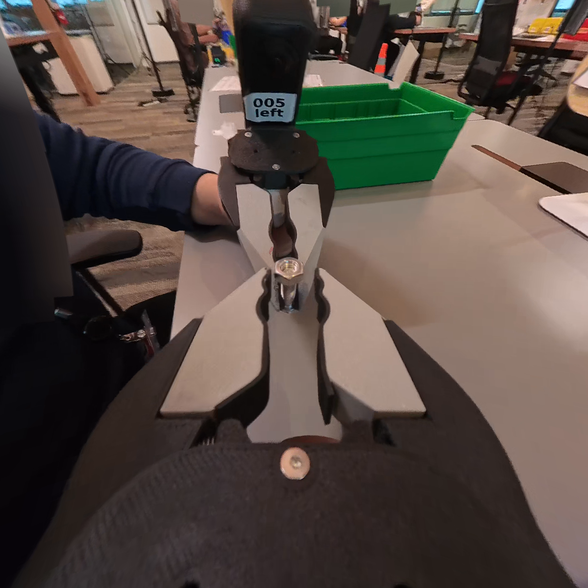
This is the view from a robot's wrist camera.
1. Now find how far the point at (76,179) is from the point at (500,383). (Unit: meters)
about 0.501 meters
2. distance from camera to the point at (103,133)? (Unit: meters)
about 3.003 meters
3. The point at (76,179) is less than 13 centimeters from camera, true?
no
